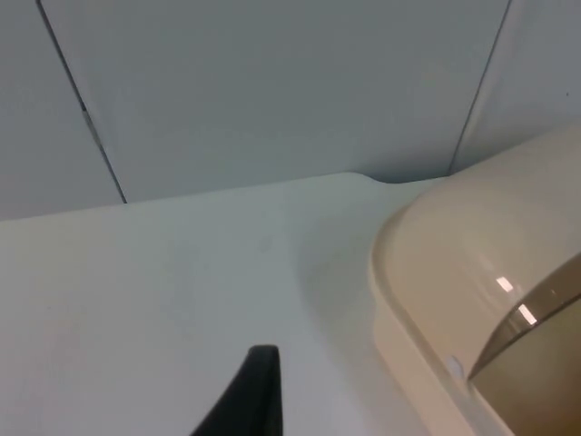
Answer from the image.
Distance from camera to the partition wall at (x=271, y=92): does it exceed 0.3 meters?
Yes.
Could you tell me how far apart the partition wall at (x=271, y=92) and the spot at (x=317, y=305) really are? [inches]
Estimated: 8.6 inches.
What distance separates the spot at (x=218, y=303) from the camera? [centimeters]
About 57.3 centimeters.
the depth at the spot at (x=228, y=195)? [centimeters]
The spot at (x=228, y=195) sits about 65.7 centimeters away.
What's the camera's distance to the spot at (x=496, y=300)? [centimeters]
The depth is 33.3 centimeters.
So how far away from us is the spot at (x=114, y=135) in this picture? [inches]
21.7 inches, roughly.
